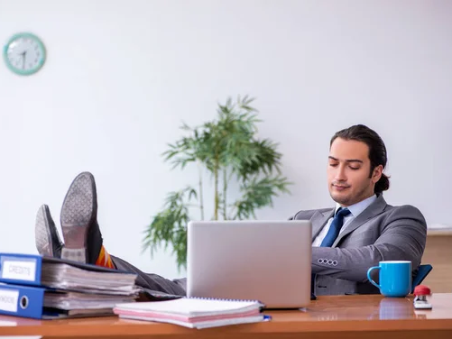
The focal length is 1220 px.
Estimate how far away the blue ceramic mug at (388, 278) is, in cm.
344.9
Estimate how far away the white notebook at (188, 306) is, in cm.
286.8
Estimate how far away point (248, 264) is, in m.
3.05
